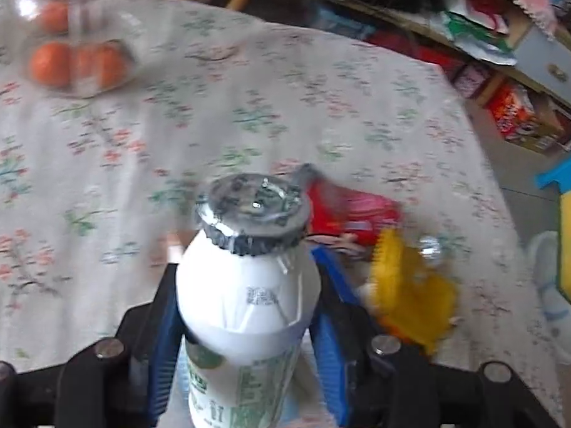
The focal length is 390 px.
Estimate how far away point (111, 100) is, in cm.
28.9
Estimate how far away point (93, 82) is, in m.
0.277
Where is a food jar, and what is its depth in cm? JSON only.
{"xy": [76, 34], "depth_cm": 23.0}
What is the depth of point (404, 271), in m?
0.219
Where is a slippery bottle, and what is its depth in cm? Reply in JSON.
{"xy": [246, 280], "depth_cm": 8.7}
